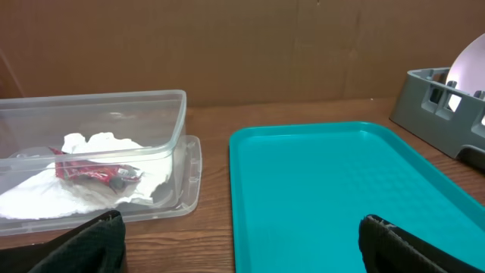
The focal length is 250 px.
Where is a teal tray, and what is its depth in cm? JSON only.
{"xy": [320, 174], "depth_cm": 37.4}
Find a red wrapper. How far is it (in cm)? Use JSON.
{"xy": [117, 175], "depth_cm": 27.8}
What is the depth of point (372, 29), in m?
0.56
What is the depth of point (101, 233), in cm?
8.0
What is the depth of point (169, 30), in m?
0.53
